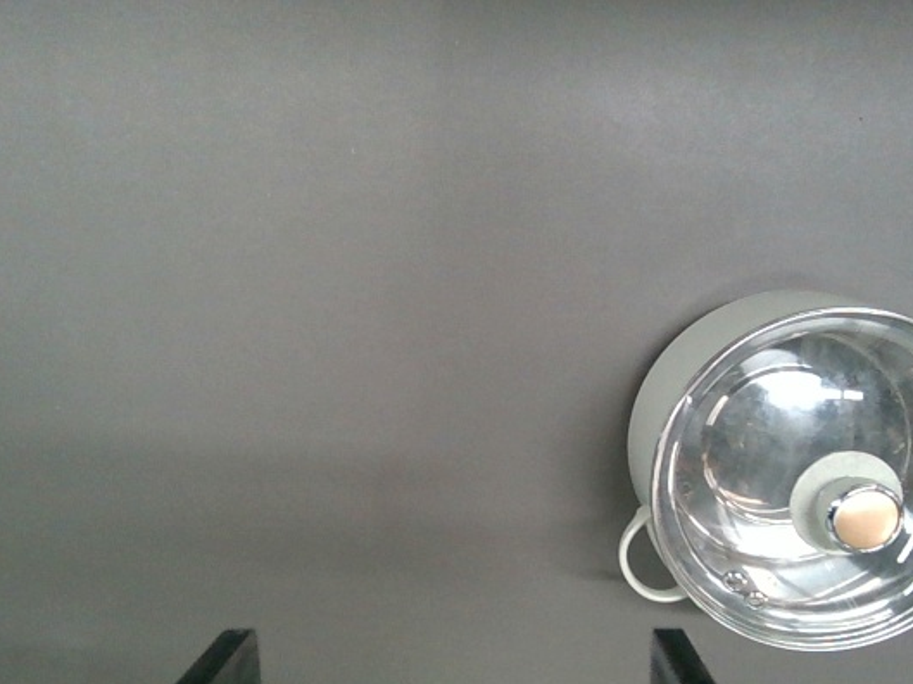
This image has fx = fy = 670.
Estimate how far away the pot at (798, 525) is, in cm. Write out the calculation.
Real size ≈ 23.8 cm
Edges: (776, 645), (859, 304)
Apparent size = √((859 − 776)² + (645 − 304)²) = 351 px
Depth = focal length × real size / apparent size = 670 × 23.8 / 351 = 45.4 cm
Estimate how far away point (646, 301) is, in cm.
56.0
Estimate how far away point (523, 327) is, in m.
0.573
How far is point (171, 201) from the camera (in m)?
0.570
